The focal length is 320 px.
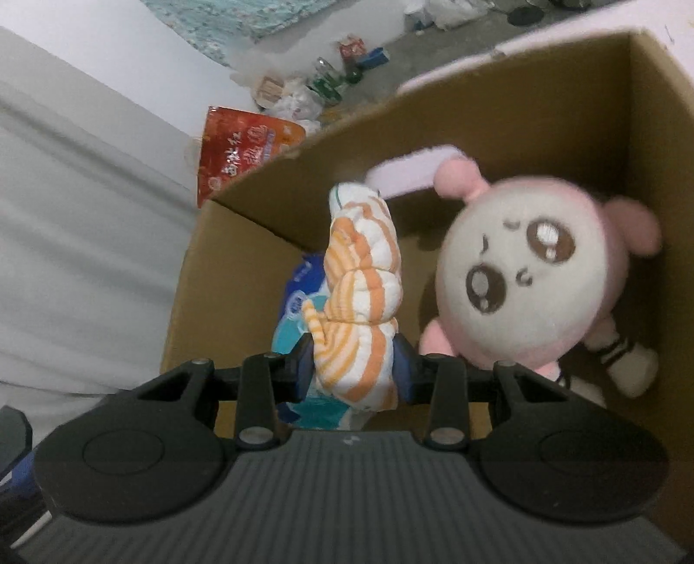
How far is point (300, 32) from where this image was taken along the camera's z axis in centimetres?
101.6

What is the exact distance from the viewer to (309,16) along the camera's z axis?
3.157 feet

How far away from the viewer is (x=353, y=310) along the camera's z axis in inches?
5.15

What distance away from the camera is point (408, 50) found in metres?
1.13

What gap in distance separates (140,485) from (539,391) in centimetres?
9.5

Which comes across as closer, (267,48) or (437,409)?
(437,409)

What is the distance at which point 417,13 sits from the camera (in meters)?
0.97

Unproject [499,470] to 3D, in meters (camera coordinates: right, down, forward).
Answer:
(0.026, 0.033, 0.046)

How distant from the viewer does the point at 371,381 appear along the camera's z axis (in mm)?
122

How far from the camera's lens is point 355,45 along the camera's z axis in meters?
1.09

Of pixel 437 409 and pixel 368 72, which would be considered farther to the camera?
pixel 368 72

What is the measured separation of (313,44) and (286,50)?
113 mm

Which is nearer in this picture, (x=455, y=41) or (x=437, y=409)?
(x=437, y=409)

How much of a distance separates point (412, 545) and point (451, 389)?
0.05 m

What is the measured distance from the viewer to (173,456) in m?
0.05

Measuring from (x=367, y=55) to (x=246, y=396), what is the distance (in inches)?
57.34

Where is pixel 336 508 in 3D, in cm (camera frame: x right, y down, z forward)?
(-0.3, 3.6, 4.2)
